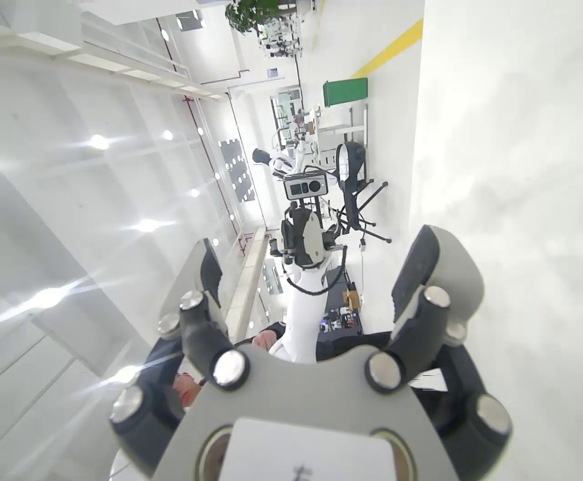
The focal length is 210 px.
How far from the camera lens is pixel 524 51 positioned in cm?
17.0

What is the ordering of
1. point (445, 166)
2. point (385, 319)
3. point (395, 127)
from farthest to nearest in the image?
point (385, 319)
point (395, 127)
point (445, 166)

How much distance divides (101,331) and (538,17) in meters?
5.275

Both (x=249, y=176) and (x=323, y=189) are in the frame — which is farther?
(x=249, y=176)

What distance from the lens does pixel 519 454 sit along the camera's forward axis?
227 millimetres

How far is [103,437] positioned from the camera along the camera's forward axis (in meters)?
3.191

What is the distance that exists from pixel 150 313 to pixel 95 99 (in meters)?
4.229

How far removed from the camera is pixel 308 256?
0.210 metres

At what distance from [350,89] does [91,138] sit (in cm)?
457.1

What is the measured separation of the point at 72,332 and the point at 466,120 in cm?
503.7

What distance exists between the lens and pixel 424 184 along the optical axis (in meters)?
0.341

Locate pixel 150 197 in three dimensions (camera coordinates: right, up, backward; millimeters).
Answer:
(-3502, 621, -4487)

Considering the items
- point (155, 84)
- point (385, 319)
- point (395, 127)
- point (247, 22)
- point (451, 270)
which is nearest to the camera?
point (451, 270)

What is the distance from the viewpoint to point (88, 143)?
356.2cm

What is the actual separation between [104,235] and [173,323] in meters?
4.966

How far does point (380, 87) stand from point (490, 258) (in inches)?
86.61

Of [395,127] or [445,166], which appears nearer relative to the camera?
[445,166]

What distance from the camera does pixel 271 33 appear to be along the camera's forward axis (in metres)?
4.896

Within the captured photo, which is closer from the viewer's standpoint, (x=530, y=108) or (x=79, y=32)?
(x=530, y=108)

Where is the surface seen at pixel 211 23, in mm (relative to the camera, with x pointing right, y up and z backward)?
(-2551, 5287, -5310)

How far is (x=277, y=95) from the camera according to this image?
611.2 cm

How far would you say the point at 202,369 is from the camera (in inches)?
2.46

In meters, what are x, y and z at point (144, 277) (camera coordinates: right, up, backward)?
(-3.318, -1.062, -4.089)
